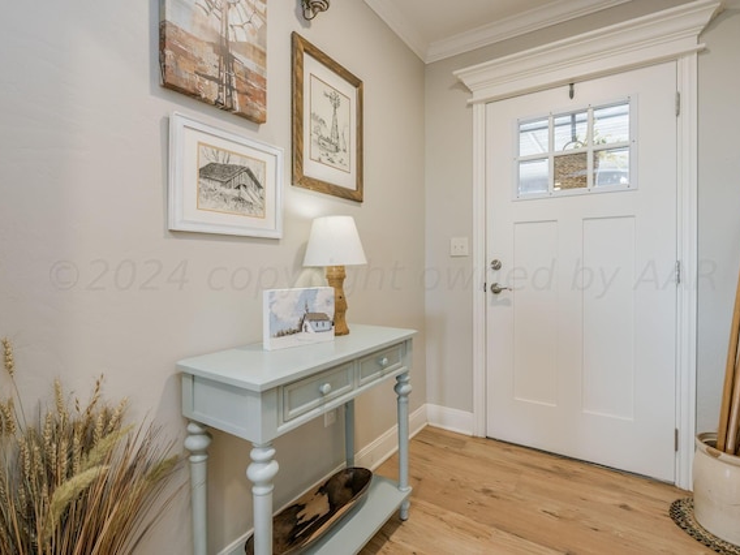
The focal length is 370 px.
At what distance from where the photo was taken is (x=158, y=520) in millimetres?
1072

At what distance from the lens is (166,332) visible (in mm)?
1081

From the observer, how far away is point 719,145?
1586 millimetres

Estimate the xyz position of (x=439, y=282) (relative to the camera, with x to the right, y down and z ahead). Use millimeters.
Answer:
(456, 29, 2357)

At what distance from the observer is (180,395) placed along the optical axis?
3.65 ft

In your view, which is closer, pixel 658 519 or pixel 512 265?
pixel 658 519

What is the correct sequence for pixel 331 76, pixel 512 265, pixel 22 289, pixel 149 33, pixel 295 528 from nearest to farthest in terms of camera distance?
pixel 22 289 → pixel 149 33 → pixel 295 528 → pixel 331 76 → pixel 512 265

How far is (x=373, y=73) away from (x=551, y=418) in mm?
2111

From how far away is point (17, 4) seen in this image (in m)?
0.82

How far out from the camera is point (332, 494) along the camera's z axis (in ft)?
4.85

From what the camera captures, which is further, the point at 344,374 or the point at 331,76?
the point at 331,76

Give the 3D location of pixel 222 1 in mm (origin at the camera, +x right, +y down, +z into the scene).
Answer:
(-466, -873, 1173)

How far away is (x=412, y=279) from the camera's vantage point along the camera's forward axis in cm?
226

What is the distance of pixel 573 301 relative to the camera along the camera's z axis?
6.34 feet

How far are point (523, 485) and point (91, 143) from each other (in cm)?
211

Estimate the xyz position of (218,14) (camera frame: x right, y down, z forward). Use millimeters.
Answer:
(-475, -824, 1163)

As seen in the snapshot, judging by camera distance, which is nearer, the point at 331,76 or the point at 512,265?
the point at 331,76

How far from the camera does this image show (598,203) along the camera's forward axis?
185 cm

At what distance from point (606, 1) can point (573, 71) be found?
1.18ft

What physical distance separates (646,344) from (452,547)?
132 centimetres

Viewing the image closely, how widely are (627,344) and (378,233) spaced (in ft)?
4.56

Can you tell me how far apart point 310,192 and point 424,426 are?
1675 mm

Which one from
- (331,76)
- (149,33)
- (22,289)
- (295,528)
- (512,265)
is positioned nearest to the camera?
(22,289)
